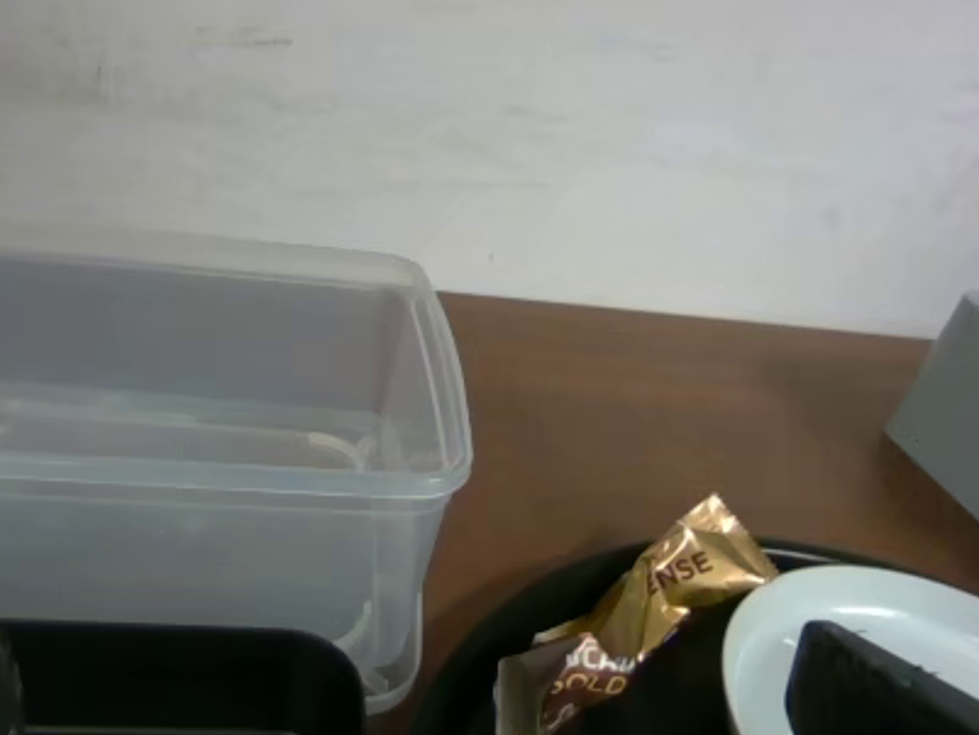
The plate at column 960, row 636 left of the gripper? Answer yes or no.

No.

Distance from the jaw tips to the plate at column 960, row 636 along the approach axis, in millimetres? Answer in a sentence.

The approach-axis offset between the TCP and the plate at column 960, row 636 is 193 millimetres.

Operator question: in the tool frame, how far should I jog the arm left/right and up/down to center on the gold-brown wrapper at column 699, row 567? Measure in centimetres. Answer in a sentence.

The alignment correction needed for the gold-brown wrapper at column 699, row 567 in the gripper's own frame is 12.1 centimetres to the right and 14.1 centimetres down.

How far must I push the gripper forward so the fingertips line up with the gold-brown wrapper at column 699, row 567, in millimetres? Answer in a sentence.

In the pointing direction, the distance still to close between the jaws and the gold-brown wrapper at column 699, row 567 is 195 millimetres.

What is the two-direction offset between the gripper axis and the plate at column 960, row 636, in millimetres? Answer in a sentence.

To center the plate at column 960, row 636 on the tool axis, the gripper moves 242 millimetres to the right and 177 millimetres down.

